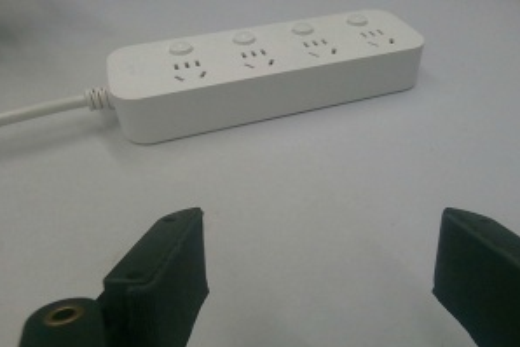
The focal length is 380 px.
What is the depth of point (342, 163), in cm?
21.7
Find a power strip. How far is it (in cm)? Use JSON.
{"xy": [196, 84], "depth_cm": 21.2}
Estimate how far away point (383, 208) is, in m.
0.194
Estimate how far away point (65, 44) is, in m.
0.321
